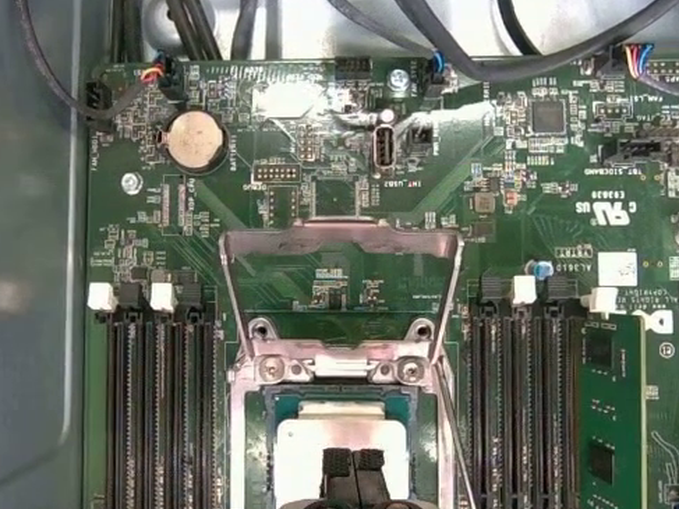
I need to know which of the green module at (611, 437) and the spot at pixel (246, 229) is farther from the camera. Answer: spot at pixel (246, 229)
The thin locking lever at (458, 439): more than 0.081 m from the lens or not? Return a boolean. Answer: true
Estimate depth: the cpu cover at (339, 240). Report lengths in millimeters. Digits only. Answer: 188
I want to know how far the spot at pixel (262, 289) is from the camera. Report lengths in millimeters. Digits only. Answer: 191
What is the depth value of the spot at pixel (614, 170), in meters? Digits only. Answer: 0.193
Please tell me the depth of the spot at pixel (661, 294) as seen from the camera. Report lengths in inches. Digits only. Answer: 7.5
